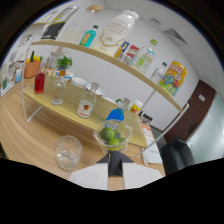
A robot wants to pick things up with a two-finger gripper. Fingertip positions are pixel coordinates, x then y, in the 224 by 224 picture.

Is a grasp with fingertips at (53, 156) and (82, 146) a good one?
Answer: Yes

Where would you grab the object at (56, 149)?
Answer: [[53, 146], [83, 155]]

